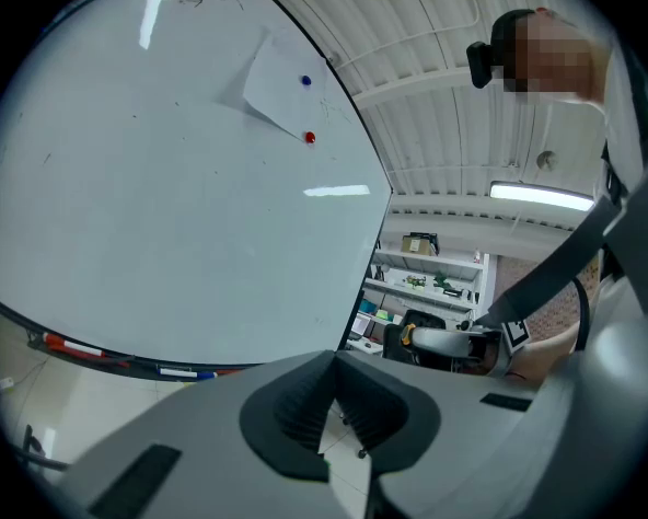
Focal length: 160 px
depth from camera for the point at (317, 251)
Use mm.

498 mm

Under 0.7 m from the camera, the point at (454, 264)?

no

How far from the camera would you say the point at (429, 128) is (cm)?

131.5 cm

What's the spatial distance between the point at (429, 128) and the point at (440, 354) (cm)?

214.7 cm

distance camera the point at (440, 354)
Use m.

0.159 m

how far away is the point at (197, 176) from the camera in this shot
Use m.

0.235 m

